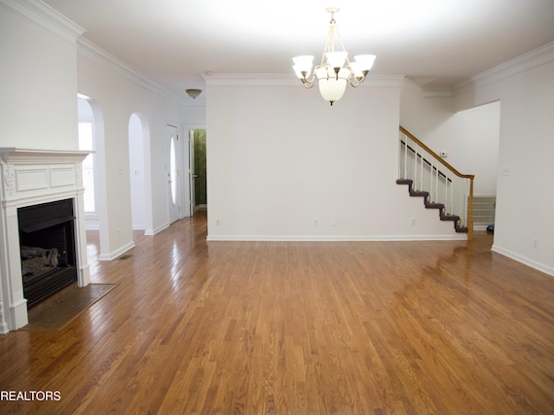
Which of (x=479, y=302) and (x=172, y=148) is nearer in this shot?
(x=479, y=302)

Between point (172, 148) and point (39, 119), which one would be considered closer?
point (39, 119)

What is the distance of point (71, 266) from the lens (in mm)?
4246

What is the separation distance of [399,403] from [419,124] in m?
6.44

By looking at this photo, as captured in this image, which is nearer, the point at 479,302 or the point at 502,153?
the point at 479,302

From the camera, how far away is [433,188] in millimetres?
7348

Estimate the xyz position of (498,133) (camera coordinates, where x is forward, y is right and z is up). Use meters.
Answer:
(7.84, 4.45, 1.49)

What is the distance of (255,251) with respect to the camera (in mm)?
6015

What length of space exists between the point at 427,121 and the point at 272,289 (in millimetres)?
5261

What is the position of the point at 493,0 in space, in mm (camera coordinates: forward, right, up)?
(3309, 1837, 1762)

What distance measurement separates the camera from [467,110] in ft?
25.3

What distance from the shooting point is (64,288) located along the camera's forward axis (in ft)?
13.5

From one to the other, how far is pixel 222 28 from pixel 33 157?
2.19 meters

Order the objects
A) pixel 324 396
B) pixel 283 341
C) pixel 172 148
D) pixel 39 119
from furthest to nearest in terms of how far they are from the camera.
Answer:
1. pixel 172 148
2. pixel 39 119
3. pixel 283 341
4. pixel 324 396

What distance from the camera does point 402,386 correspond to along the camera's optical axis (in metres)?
2.42

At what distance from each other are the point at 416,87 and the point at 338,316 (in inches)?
224

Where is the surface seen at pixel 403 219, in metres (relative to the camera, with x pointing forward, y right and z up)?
(6.73, 2.18, -0.20)

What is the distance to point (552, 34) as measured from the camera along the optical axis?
167 inches

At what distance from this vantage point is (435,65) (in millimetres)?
5691

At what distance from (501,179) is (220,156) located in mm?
4398

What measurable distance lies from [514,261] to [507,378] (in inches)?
132

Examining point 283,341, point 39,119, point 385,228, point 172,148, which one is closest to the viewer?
point 283,341

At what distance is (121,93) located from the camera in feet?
19.0
